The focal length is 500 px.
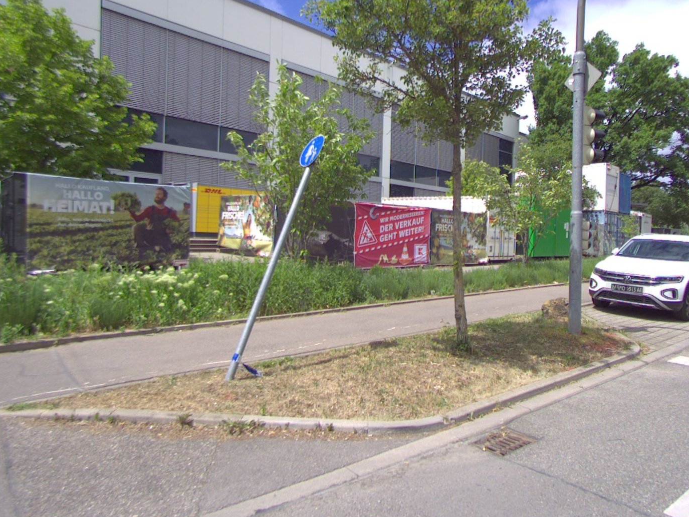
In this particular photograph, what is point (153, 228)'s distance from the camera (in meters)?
11.8

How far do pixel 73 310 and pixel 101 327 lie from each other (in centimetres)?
42

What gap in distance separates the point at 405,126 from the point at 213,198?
15.7 meters

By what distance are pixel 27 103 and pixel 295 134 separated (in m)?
6.05

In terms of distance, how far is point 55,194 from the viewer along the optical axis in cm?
1057

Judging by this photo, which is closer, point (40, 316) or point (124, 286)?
point (40, 316)

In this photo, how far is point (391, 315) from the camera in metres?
8.14

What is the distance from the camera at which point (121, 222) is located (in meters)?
11.4

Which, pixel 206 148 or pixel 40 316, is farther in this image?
pixel 206 148

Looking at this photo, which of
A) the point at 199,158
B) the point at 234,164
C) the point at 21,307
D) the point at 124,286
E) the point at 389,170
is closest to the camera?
the point at 21,307

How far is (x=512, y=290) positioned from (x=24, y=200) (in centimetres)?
1059

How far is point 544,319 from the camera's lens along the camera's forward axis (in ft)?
26.0

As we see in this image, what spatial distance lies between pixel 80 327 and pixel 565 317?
703 centimetres

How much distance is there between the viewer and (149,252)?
11777mm

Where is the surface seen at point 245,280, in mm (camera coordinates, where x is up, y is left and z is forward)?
(-329, 1566, 8000)

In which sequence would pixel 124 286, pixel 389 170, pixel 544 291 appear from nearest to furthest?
pixel 124 286 < pixel 544 291 < pixel 389 170

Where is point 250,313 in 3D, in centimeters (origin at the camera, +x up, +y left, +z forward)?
(-81, 144, 776)

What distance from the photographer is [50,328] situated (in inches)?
246

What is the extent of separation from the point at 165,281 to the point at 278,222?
9.77 feet

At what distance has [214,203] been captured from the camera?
20.5 meters

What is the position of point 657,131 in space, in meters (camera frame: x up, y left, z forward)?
(8.47, -21.82, 33.13)

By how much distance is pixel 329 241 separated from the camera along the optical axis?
14.8 metres

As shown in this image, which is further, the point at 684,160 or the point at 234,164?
the point at 684,160
